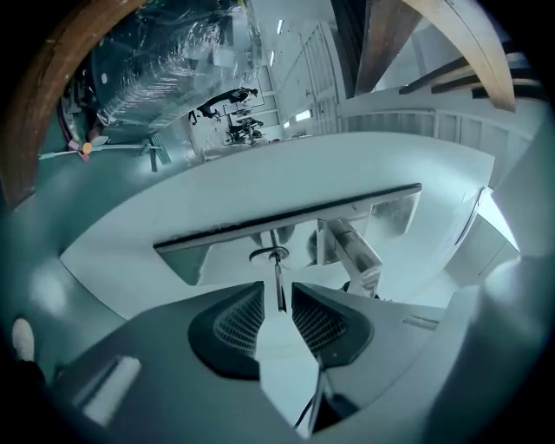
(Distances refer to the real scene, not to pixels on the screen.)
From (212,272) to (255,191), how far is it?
102 millimetres

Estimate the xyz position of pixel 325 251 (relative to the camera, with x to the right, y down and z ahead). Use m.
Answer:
(0.052, 0.033, 0.133)

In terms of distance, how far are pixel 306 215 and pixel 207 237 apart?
92 millimetres

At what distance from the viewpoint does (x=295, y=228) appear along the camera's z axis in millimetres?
110

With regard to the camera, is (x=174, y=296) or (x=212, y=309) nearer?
(x=212, y=309)

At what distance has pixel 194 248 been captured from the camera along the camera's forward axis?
0.111 m

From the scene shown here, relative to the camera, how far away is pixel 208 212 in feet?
0.348

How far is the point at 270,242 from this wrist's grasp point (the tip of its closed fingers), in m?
0.037

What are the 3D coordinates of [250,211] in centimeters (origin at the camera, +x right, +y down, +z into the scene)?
(-2.3, -0.8, 10.9)

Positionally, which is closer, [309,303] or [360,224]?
[309,303]

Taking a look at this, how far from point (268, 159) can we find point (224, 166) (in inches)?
1.32

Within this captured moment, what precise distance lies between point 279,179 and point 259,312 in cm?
10.6

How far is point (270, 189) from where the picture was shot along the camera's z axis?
0.103 m

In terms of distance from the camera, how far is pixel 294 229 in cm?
11.0

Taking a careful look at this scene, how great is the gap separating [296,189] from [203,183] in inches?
2.95

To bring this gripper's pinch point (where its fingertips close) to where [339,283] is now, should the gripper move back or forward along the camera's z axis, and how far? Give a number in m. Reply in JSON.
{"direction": "forward", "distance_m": 0.089}

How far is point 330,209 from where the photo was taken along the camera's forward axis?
11.1 centimetres

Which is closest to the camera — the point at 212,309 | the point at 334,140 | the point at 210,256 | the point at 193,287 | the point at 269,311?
the point at 212,309

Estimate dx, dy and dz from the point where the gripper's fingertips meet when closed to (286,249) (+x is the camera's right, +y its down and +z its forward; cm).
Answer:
(0.2, -2.4, 2.0)

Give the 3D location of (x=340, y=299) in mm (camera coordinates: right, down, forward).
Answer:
(35, 44, 63)

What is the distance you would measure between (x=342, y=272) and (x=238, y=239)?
0.167 m

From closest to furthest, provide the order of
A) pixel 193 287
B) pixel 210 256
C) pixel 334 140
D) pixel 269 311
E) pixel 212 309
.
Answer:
1. pixel 212 309
2. pixel 334 140
3. pixel 210 256
4. pixel 193 287
5. pixel 269 311

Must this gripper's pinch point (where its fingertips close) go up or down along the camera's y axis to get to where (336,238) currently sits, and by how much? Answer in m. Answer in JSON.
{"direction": "up", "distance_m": 0.037}

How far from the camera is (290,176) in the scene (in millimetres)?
99

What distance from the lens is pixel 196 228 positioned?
4.40 inches

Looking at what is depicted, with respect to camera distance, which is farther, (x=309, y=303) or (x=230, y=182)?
(x=230, y=182)

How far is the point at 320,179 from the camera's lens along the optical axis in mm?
102
